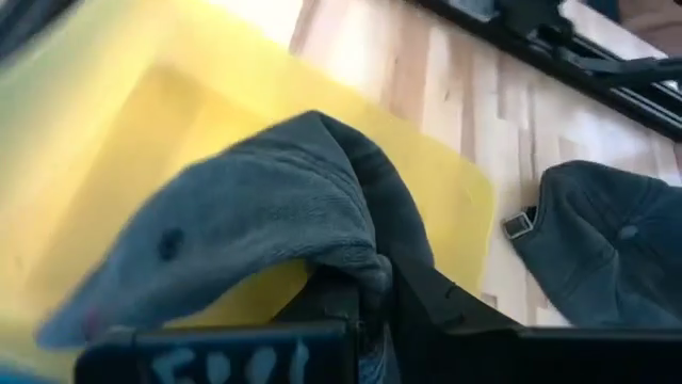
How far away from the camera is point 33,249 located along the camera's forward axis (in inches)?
7.06

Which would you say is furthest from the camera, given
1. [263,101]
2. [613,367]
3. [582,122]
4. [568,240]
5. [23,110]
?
[582,122]

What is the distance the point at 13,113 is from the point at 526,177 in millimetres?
396

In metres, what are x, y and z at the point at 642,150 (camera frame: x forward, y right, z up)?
(0.433, 0.379, 0.057)

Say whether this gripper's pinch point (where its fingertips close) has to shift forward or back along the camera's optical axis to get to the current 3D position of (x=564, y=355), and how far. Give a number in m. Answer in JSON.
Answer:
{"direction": "back", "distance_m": 0.073}

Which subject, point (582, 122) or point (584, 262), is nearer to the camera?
point (584, 262)

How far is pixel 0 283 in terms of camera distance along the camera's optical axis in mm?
170

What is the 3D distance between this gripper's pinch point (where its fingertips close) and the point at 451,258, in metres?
0.19

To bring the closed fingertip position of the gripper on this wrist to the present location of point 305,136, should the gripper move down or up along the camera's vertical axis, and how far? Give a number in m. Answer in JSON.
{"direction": "up", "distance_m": 0.042}

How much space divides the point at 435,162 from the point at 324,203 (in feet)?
0.72

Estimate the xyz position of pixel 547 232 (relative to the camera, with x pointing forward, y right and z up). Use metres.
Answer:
(0.303, 0.180, -0.032)

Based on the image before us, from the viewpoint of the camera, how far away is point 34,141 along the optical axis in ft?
0.63

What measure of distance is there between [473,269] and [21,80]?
33.1 cm

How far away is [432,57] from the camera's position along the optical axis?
34.2cm

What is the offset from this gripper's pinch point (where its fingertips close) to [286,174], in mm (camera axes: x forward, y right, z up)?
(4, -29, 26)

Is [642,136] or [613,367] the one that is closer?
[613,367]

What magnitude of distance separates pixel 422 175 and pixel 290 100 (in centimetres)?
12.4

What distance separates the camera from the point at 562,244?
300 mm

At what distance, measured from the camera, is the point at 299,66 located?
0.28 m

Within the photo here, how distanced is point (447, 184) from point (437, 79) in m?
0.11

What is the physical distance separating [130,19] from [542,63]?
41.1 centimetres

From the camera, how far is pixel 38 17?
0.690ft

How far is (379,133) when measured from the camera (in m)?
0.29

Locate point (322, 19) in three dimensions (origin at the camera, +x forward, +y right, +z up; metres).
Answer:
(0.303, -0.019, 0.155)

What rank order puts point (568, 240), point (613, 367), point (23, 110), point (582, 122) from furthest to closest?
point (582, 122), point (568, 240), point (23, 110), point (613, 367)

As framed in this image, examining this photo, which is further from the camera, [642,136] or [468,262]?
[642,136]

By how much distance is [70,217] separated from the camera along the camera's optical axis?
0.19 m
